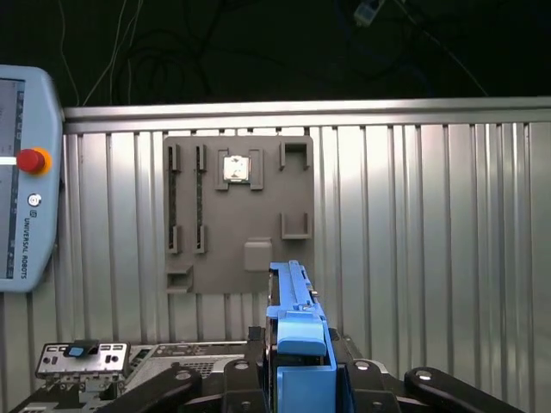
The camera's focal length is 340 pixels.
The true width of the grey moulded parts tray at 239,191 is 0.198 m.
